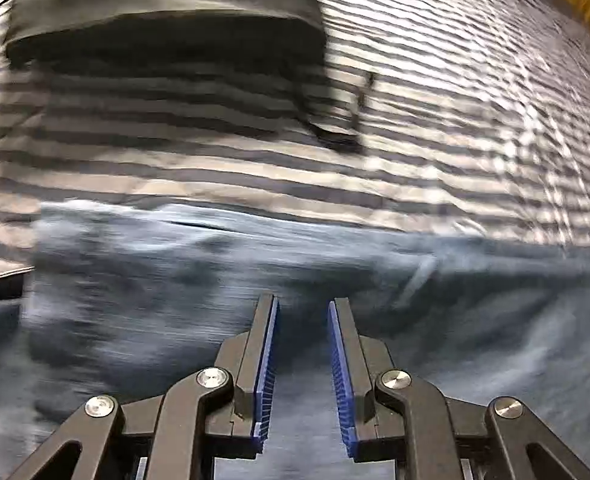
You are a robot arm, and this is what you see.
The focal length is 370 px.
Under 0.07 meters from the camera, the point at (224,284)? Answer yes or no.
no

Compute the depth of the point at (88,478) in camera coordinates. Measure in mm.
Looks like 48 millimeters.

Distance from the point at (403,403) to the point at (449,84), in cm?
Straight line: 34.3 centimeters.

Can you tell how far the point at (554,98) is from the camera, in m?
It's about 0.384 meters away.

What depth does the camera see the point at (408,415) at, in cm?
It's roughly 6.7 centimeters from the lens.

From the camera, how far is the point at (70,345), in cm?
Close to 13.8 centimeters.

